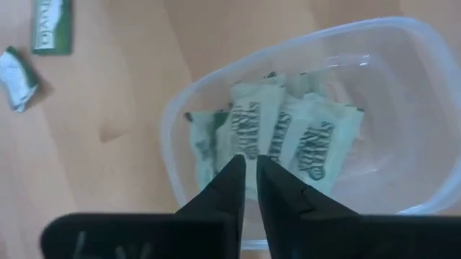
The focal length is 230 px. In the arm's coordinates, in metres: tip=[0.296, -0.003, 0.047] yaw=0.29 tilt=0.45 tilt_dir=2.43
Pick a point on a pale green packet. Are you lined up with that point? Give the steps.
Pale green packet: at (332, 132)
Going straight down, the gripper lands at: (266, 157)
Offset right in the picture ~ 0.039 m
Offset up in the picture ~ 0.018 m
Picture right, in the arm's axes = (cos(yaw), sin(yaw)) = (cos(0.29), sin(0.29)) = (0.958, 0.286)
Picture up, in the arm's axes = (-sin(yaw), cos(yaw)) = (-0.286, 0.958)
Move = offset right * picture right + offset up * picture up = 0.039 * (0.958, 0.286) + 0.018 * (-0.286, 0.958) = (0.032, 0.028) m
Goal = tip + move = (0.296, -0.003) + (0.032, 0.028) = (0.328, 0.025) m
Distance to move = sqrt(0.032**2 + 0.028**2) = 0.043 m
Lined up (within 0.02 m)? 0.043 >= 0.02, so no
